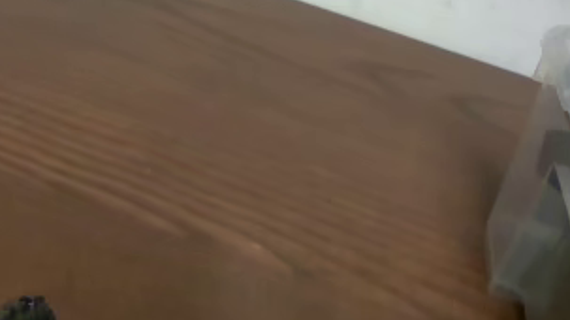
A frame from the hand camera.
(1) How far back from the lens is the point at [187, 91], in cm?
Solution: 44.0
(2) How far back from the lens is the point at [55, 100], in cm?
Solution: 40.0
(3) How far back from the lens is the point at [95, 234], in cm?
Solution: 32.4
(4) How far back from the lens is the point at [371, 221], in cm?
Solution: 37.6
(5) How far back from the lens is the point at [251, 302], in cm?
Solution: 31.1
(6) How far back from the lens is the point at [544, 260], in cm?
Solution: 30.9
